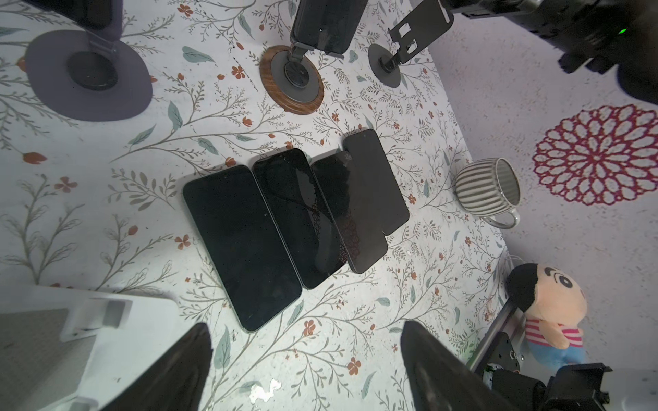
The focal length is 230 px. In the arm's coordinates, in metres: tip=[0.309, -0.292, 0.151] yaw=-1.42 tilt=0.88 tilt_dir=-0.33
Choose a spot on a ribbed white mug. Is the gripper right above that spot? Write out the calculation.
Ribbed white mug: at (487, 189)
Spot straight below the gripper: (232, 303)
Error right in the image ~ 0.408 m
Error up in the image ~ 0.153 m
Image right, in the arm's axes = (cos(yaw), sin(yaw)) = (cos(-1.42), sin(-1.42)) = (0.150, -0.989)
Image up, in the arm's axes = (-sin(yaw), cos(yaw)) = (0.989, 0.150)
Move = error right * image right + error up * image up = 0.408 * (0.150, -0.989) + 0.153 * (0.989, 0.150) = (0.213, -0.381) m
New position = tip + move = (0.309, -0.292) + (0.213, -0.381) = (0.522, -0.673) m
Distance to move = sqrt(0.213**2 + (-0.381)**2) = 0.436 m
Lined up (within 0.02 m)? 0.436 >= 0.02, so no
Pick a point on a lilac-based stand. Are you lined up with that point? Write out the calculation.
Lilac-based stand: at (89, 74)
Spot straight below the gripper: (232, 303)
Error right in the image ~ -0.134 m
Error up in the image ~ 0.178 m
Image right, in the arm's axes = (cos(yaw), sin(yaw)) = (cos(-1.42), sin(-1.42)) = (0.150, -0.989)
Image up, in the arm's axes = (-sin(yaw), cos(yaw)) = (0.989, 0.150)
Move = error right * image right + error up * image up = -0.134 * (0.150, -0.989) + 0.178 * (0.989, 0.150) = (0.156, 0.159) m
New position = tip + move = (0.309, -0.292) + (0.156, 0.159) = (0.465, -0.133) m
Distance to move = sqrt(0.156**2 + 0.159**2) = 0.223 m
Lined up (within 0.02 m)? 0.223 >= 0.02, so no
